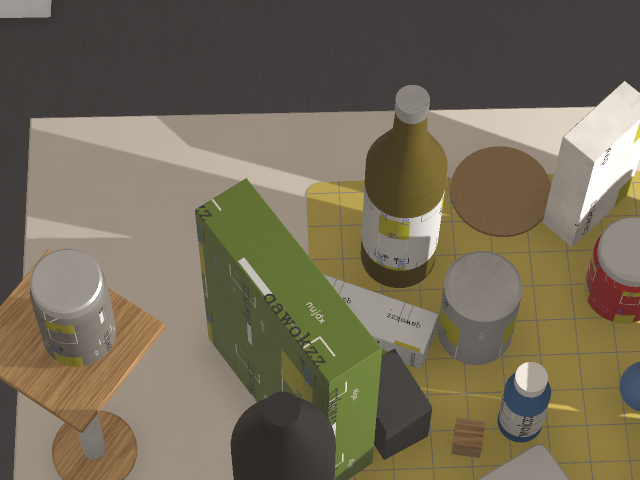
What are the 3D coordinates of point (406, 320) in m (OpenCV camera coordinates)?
(0.084, 0.078, 1.887)

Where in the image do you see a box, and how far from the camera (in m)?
(595, 165), 1.822 m

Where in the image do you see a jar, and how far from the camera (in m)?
(72, 307), 1.523 m

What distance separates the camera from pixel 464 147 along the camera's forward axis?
6.637 feet

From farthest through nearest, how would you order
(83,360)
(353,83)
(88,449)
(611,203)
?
(353,83), (611,203), (88,449), (83,360)

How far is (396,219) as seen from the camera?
1.818 metres

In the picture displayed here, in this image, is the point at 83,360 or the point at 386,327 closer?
the point at 83,360

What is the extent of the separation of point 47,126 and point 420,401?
0.514 metres

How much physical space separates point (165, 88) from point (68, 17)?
0.700 ft

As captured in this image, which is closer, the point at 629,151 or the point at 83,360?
the point at 83,360

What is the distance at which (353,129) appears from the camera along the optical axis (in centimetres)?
203.2

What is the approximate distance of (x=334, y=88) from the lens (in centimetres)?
313.6

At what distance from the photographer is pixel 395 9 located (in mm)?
3206

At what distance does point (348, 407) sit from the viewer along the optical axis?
1.686 metres

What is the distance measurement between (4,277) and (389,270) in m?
1.197

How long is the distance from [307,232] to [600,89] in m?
1.274

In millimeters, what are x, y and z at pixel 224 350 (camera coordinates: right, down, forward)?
(-93, 107, 1887)

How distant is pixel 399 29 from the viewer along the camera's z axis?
3188 mm

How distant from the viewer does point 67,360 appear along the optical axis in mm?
1600
